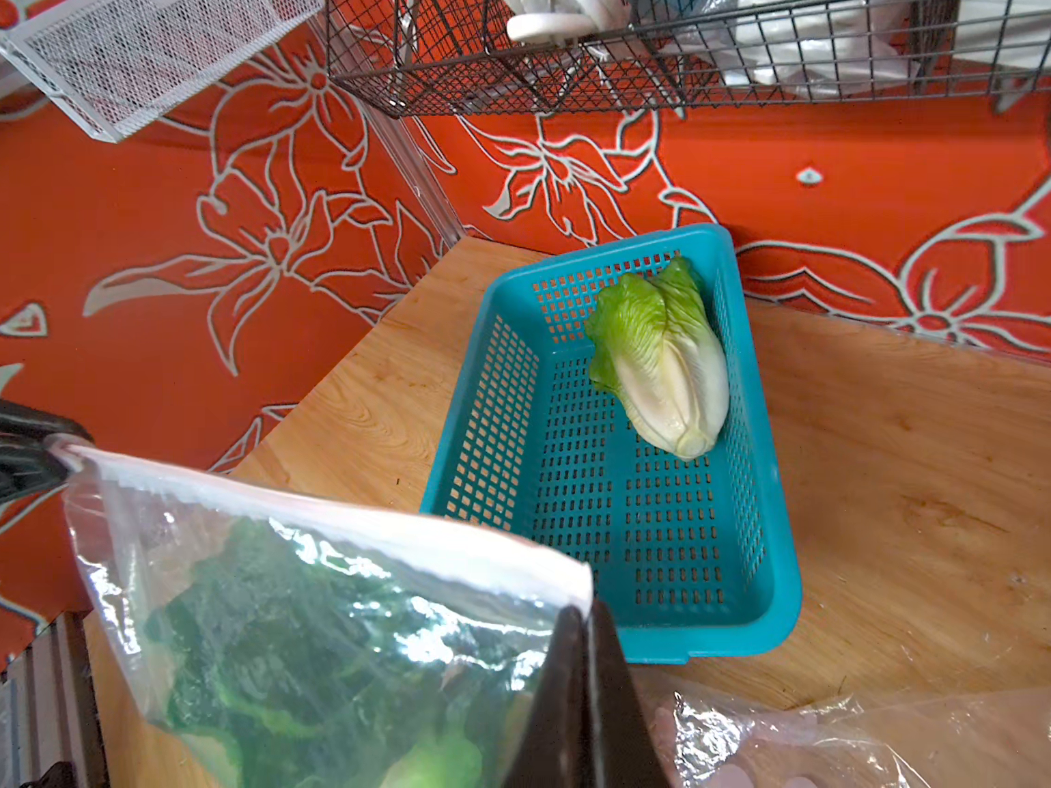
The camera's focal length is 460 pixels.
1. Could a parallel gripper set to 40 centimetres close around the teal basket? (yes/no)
Yes
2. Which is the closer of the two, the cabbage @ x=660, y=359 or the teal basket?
cabbage
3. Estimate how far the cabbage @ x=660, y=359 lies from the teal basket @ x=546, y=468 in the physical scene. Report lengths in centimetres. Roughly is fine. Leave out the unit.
16
